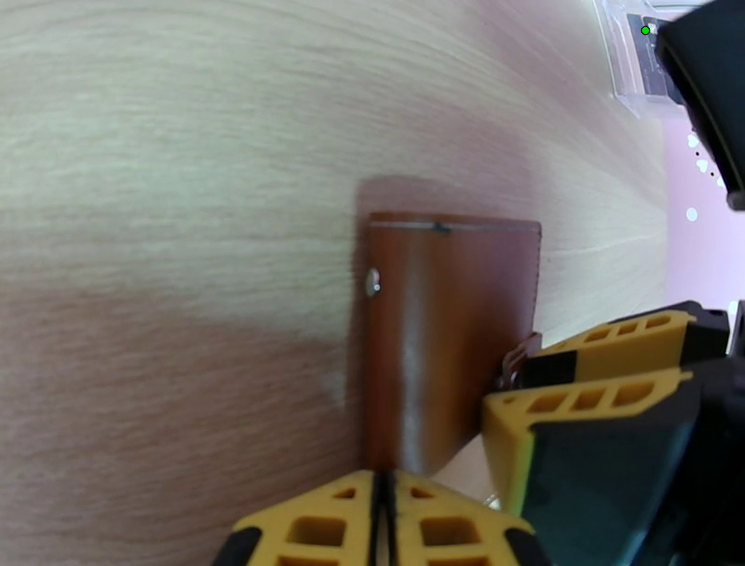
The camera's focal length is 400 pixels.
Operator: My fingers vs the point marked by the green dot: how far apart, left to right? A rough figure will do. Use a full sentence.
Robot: The left/right displacement of the point marked by the green dot relative to the tool tip is 23 centimeters to the right.
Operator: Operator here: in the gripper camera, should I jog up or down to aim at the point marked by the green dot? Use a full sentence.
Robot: Pointing the TCP at the point marked by the green dot means moving it in the image up.
